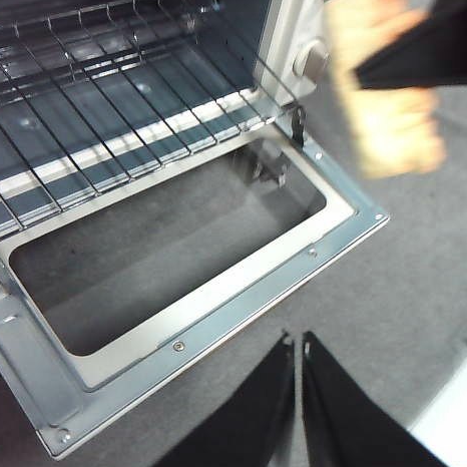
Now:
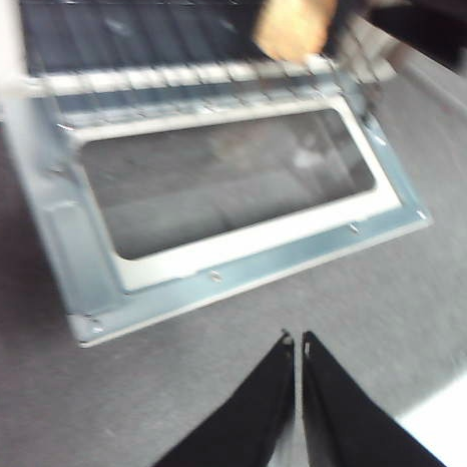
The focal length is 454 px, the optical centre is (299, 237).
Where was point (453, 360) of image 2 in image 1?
[450, 350]
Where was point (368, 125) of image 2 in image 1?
[302, 143]
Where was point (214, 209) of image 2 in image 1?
[169, 272]
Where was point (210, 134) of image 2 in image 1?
[148, 199]
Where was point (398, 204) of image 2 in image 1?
[352, 212]
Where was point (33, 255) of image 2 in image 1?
out of view
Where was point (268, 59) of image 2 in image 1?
[181, 111]
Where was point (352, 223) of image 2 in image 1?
[311, 246]
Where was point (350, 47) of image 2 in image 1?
[261, 74]
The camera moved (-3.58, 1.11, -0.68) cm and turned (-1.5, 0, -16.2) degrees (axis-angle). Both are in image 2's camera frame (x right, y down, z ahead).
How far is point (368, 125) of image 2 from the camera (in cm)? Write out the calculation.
Same point in image 1: (302, 143)
Lens distortion: small
Without the rotation = (302, 143) rotated by (1.5, 0, 16.2) degrees = (330, 135)
Parallax in x = 330 − 368 = -38 px
Pixels from centre = 330 − 299 = 31 px
Depth = (focal length × move right − pixels from centre × move ahead) ÷ parallax = (454 × (-3.58) − 31 × (-0.68)) ÷ (-38) = (-1625.32 − (-21.08)) ÷ (-38) = -1604.24 ÷ (-38) = 42.2 cm
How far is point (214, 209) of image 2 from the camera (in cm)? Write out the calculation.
Same point in image 1: (169, 272)
Lens distortion: small
Without the rotation = (169, 272) rotated by (1.5, 0, 16.2) degrees = (166, 223)
Parallax in x = 166 − 214 = -48 px
Pixels from centre = 166 − 299 = -133 px
Depth = (focal length × move right − pixels from centre × move ahead) ÷ parallax = (454 × (-3.58) − (-133) × (-0.68)) ÷ (-48) = (-1625.32 − 90.44) ÷ (-48) = -1715.76 ÷ (-48) = 35.7 cm
